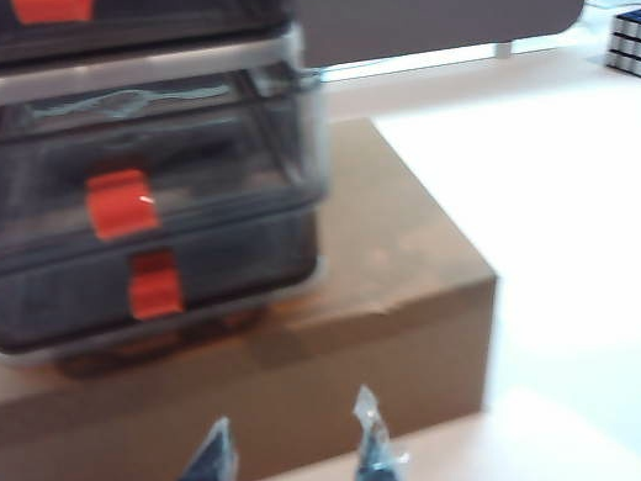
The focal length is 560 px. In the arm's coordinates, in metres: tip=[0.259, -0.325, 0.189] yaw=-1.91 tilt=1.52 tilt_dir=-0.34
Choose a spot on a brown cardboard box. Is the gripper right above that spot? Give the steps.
Brown cardboard box: at (353, 338)
Spot straight below the gripper: below the image
Offset right in the image ≈ 0.006 m
Offset up in the image ≈ 0.121 m
Image right, in the arm's axes = (cos(yaw), sin(yaw)) = (cos(-1.91), sin(-1.91)) = (-0.333, -0.943)
Image up, in the arm's axes = (-sin(yaw), cos(yaw)) = (0.943, -0.333)
Move = offset right × image right + offset up × image up = 0.006 × (-0.333, -0.943) + 0.121 × (0.943, -0.333) = (0.112, -0.046) m
New position = tip + move = (0.259, -0.325) + (0.112, -0.046) = (0.371, -0.371) m
Length of the move = √(0.112² + (-0.046)²) = 0.121 m
Lined up (within 0.02 m)? 0.121 ≥ 0.02, so no
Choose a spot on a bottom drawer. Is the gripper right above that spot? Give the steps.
Bottom drawer: at (157, 285)
Spot straight below the gripper: below the image
Offset right in the image ≈ -0.062 m
Offset up in the image ≈ 0.099 m
Image right, in the arm's axes = (cos(yaw), sin(yaw)) = (cos(-1.91), sin(-1.91)) = (-0.333, -0.943)
Image up, in the arm's axes = (-sin(yaw), cos(yaw)) = (0.943, -0.333)
Move = offset right × image right + offset up × image up = -0.062 × (-0.333, -0.943) + 0.099 × (0.943, -0.333) = (0.114, 0.025) m
New position = tip + move = (0.259, -0.325) + (0.114, 0.025) = (0.373, -0.300) m
Length of the move = √(0.114² + 0.025²) = 0.117 m
Lined up (within 0.02 m)? 0.117 ≥ 0.02, so no
